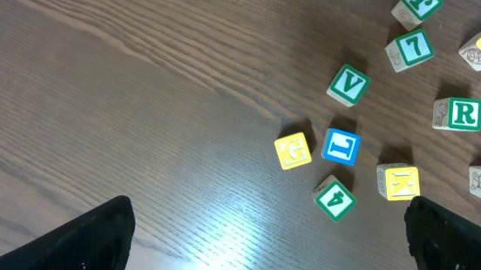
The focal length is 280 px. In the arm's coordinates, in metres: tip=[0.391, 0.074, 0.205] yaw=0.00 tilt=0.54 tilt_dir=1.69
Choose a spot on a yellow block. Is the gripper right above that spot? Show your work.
Yellow block: at (291, 145)
Going straight down, the gripper lands at: (278, 162)
Error right in the image ≈ 0.013 m
Error up in the image ≈ 0.017 m
Image right, in the arm's axes = (cos(yaw), sin(yaw)) = (cos(0.00), sin(0.00)) = (1.000, 0.000)
Image up, in the arm's axes = (-sin(yaw), cos(yaw)) = (0.000, 1.000)
Move = error right × image right + error up × image up = 0.013 × (1.000, 0.000) + 0.017 × (0.000, 1.000) = (0.013, 0.017) m
Target = tip + move = (0.391, 0.074) + (0.013, 0.017) = (0.404, 0.091) m
Distance to move = √(0.013² + 0.017²) = 0.021 m
Lined up (within 0.02 m)? 0.021 ≥ 0.02, so no
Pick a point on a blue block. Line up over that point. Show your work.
Blue block: at (341, 143)
Going straight down, the gripper lands at: (278, 162)
Error right in the image ≈ 0.060 m
Error up in the image ≈ 0.019 m
Image right, in the arm's axes = (cos(yaw), sin(yaw)) = (cos(0.00), sin(0.00)) = (1.000, 0.000)
Image up, in the arm's axes = (-sin(yaw), cos(yaw)) = (0.000, 1.000)
Move = error right × image right + error up × image up = 0.060 × (1.000, 0.000) + 0.019 × (0.000, 1.000) = (0.060, 0.019) m
Target = tip + move = (0.391, 0.074) + (0.060, 0.019) = (0.451, 0.093) m
Distance to move = √(0.060² + 0.019²) = 0.063 m
Lined up before the move (within 0.02 m)? 0.063 ≥ 0.02, so no
